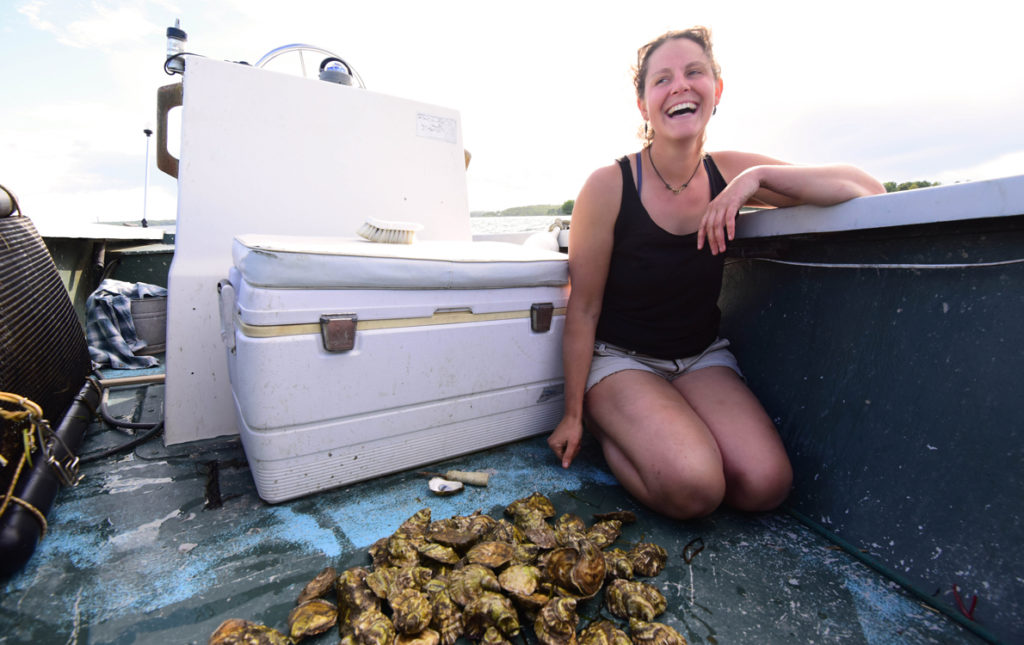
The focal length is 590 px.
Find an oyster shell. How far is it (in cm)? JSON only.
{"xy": [634, 600], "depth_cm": 94.7}
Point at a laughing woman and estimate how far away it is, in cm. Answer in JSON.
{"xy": [675, 297], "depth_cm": 138.0}
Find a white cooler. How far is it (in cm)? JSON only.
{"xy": [387, 352], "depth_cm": 123.1}
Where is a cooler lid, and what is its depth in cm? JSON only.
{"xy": [391, 262], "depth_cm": 118.8}
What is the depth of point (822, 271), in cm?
121.4
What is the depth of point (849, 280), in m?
1.155
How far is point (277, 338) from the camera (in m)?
1.110
